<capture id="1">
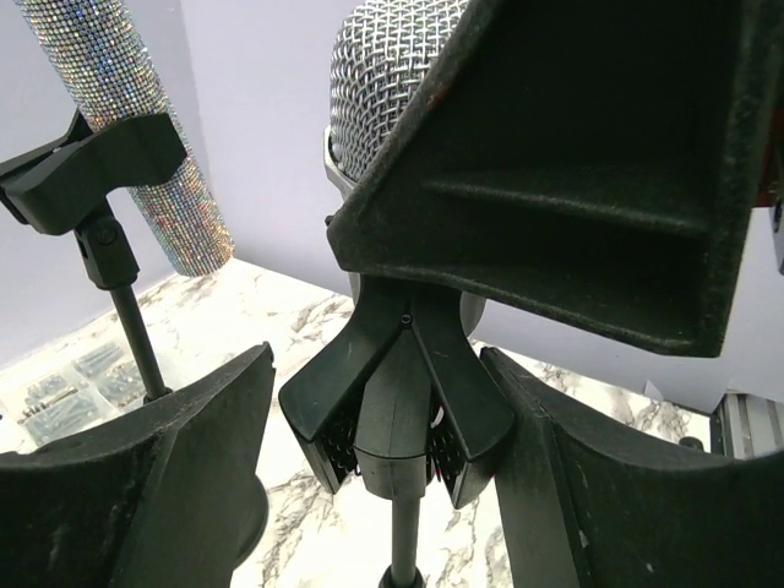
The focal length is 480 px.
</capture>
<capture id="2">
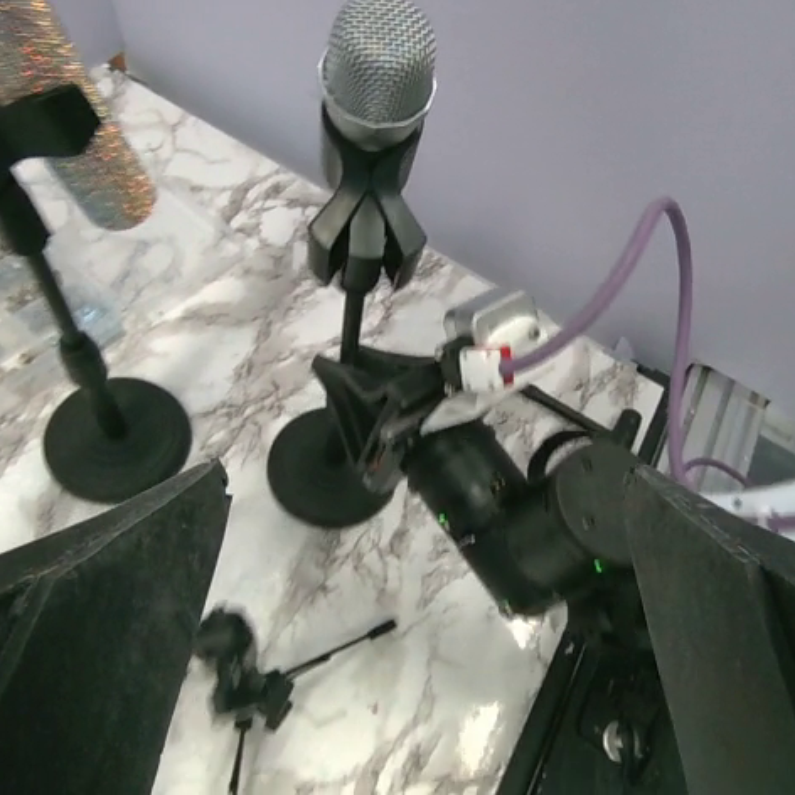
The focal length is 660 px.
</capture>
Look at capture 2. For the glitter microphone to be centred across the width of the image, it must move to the right.
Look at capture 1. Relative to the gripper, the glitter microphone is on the left.
